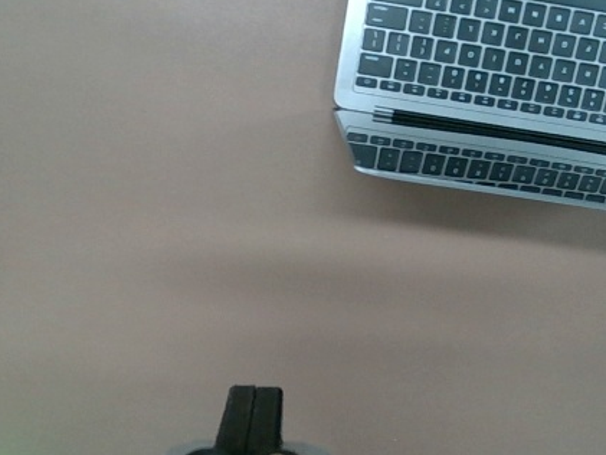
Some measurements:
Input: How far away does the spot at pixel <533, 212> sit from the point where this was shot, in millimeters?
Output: 465 millimeters
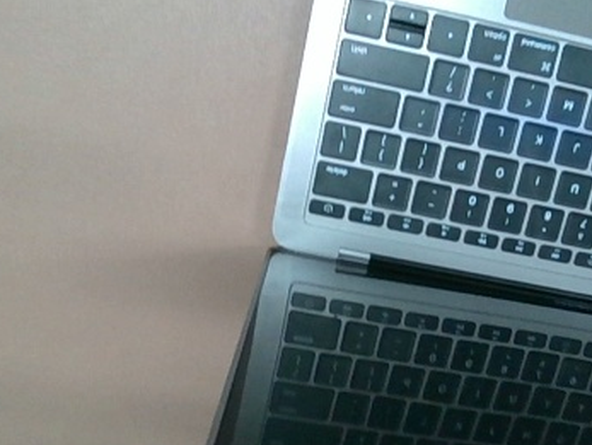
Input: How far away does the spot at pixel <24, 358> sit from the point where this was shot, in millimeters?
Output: 332 millimeters
